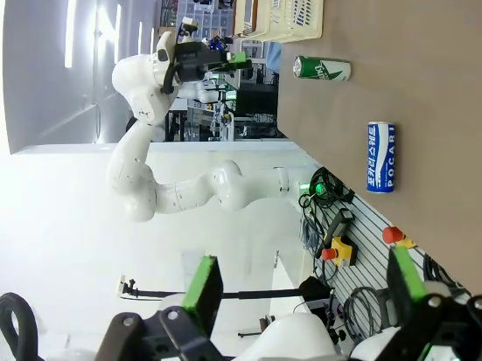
Q: For someone facing the camera, would it be right to tell them the green can at <308, 67> is on their right compared to the blue can at <381, 133>?
A: yes
Q: If the image is cropped to the columns between its left edge and the blue can at <381, 133>'s center, is the green can at <308, 67>'s center inside the crop?
A: yes
